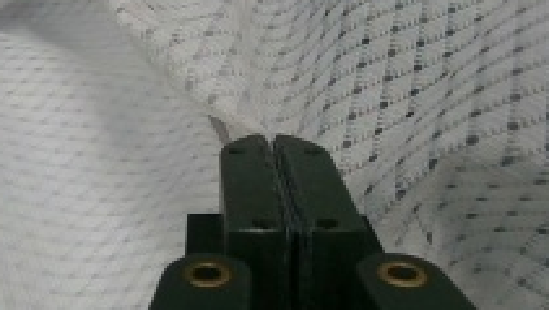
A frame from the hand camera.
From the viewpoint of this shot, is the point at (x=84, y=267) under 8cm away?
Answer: no
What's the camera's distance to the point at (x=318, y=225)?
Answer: approx. 8.1cm
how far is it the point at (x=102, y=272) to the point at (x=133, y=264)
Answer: approx. 1.0cm
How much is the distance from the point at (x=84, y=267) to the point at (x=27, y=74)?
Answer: approx. 9.0cm
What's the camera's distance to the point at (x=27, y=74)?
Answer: approx. 22.0cm
